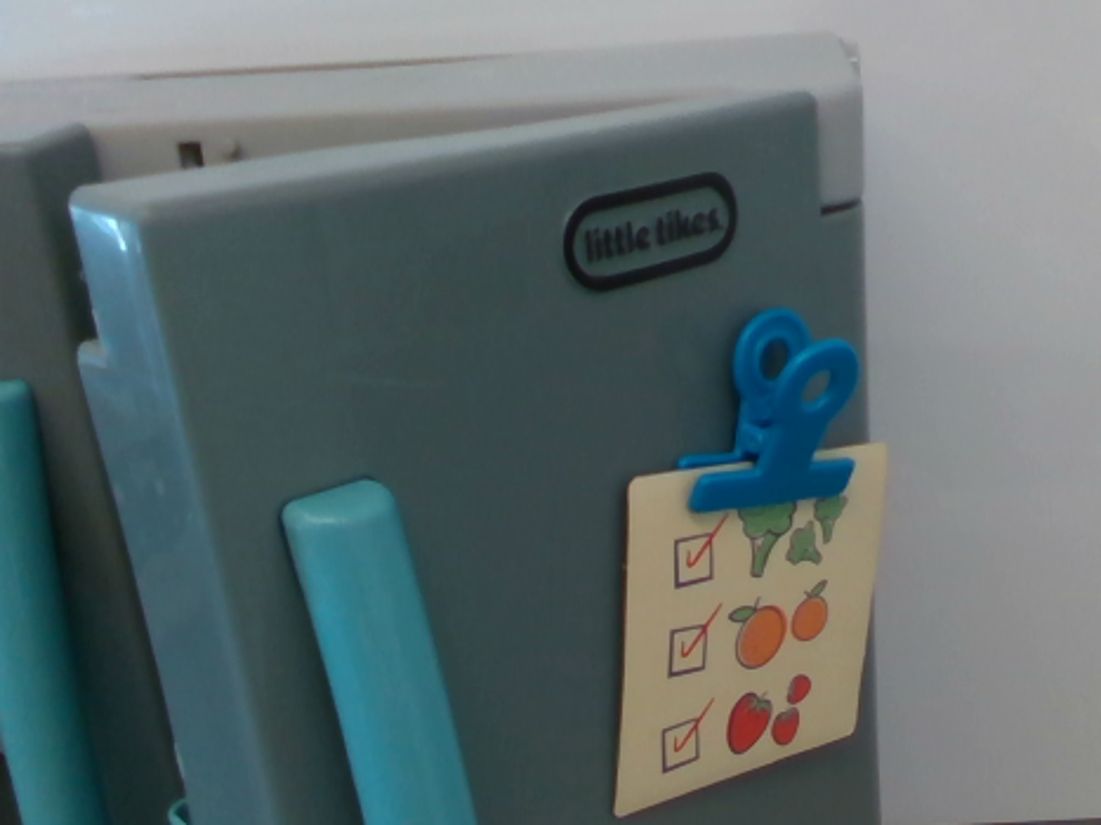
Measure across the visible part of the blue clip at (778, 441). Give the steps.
True size ≈ 4.1 cm
Endpoints: (745, 509), (828, 339)
Size in the image = √((828 − 745)² + (509 − 339)²) = 189 px
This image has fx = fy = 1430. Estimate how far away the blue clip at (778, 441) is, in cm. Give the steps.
Depth = focal length × true size / size in the image = 1430 × 4.1 / 189 = 31.0 cm
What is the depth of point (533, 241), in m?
0.264
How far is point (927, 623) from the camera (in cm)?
59.0
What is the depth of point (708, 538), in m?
0.304
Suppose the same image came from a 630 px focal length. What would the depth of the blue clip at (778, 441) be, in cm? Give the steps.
Depth = focal length × true size / size in the image = 630 × 4.1 / 189 = 13.7 cm
